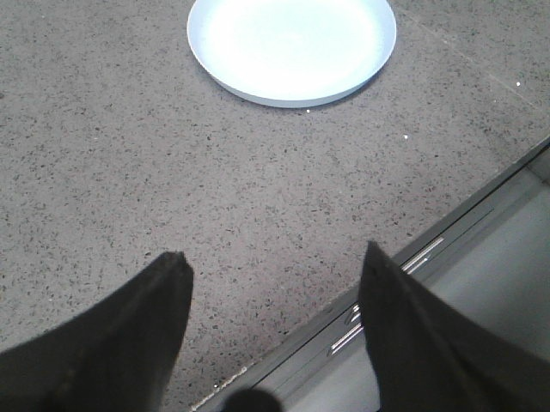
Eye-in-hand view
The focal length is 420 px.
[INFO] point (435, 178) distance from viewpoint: 31.4 centimetres.
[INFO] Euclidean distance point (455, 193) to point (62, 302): 27.6 centimetres.
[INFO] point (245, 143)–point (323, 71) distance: 9.9 centimetres.
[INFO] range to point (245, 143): 33.1 centimetres.
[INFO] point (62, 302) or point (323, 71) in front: Point (62, 302).
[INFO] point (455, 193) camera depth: 30.7 centimetres.
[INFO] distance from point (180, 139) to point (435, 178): 19.7 centimetres.
